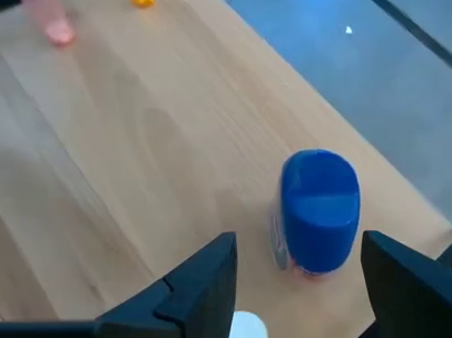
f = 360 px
Input: With only leftward moves allowed in the camera's view, which of the blue bottle at (316, 204) or the pink bottle at (39, 0) should be moved to close the gap between them?
Output: The blue bottle
Input: To widen the gap between the pink bottle at (39, 0) and the blue bottle at (316, 204) by moving only the pink bottle at (39, 0), should it be shoved right or left in the image?
Output: Left
Input: Starting at the camera, which would the arm touch after the longer straight move, the pink bottle at (39, 0) or the blue bottle at (316, 204)?
Output: The pink bottle
Input: Suppose one were moved onto the camera's line of sight to the other, both keeping their distances. Which of the blue bottle at (316, 204) or the pink bottle at (39, 0) would do the blocking?
Output: The blue bottle
